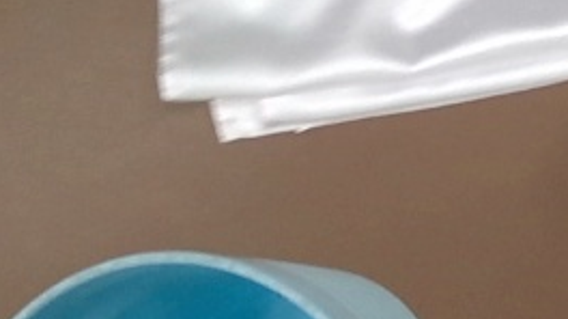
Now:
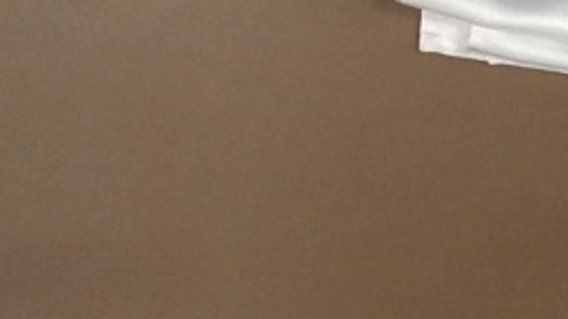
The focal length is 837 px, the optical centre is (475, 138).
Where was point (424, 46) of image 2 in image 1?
[226, 135]
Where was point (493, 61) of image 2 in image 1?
[302, 127]
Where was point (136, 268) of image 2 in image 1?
out of view
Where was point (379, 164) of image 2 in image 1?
hidden
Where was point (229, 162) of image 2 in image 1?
out of view
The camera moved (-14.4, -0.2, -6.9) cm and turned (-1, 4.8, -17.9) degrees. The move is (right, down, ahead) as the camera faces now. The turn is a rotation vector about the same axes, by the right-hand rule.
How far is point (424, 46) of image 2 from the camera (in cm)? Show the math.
Same point in image 1: (226, 135)
Lens distortion: small
Corrected for the turn = (226, 135) rotated by (1, -4.8, 17.9) degrees = (164, 31)
Disparity in x = 164 − 424 = -260 px
Pixels from centre = 164 − 475 = -311 px
Depth = (focal length × move right − pixels from centre × move ahead) / disparity = (837 × (-14.4) − (-311) × (-6.9)) / (-260) = (-12052.8 − 2145.9) / (-260) = -14198.7 / (-260) = 54.6 cm
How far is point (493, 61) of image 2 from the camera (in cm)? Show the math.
Same point in image 1: (302, 127)
Lens distortion: small
Corrected for the turn = (302, 127) rotated by (1, -4.8, 17.9) degrees = (243, 47)
Disparity in x = 243 − 493 = -250 px
Pixels from centre = 243 − 475 = -232 px
Depth = (focal length × move right − pixels from centre × move ahead) / disparity = (837 × (-14.4) − (-232) × (-6.9)) / (-250) = (-12052.8 − 1600.8) / (-250) = -13653.6 / (-250) = 54.6 cm
